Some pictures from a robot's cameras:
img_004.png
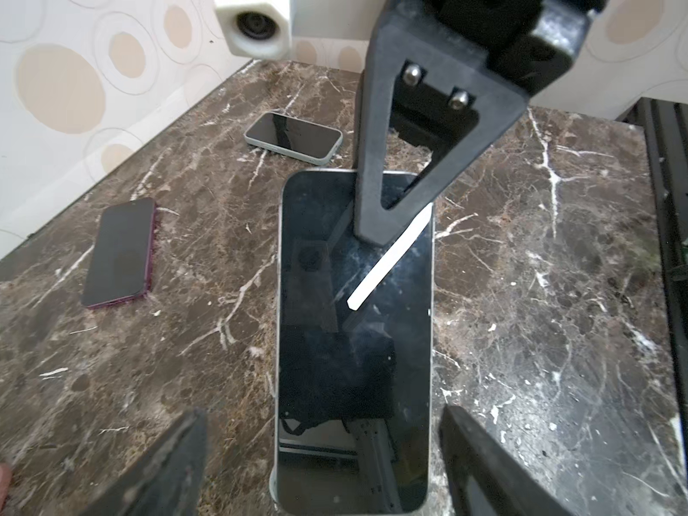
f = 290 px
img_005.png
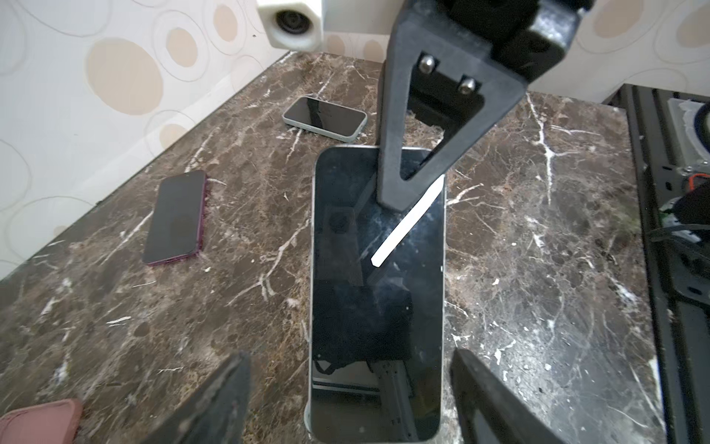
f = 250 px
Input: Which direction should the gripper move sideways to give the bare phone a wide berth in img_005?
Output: Right
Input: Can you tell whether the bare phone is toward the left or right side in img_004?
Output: Left
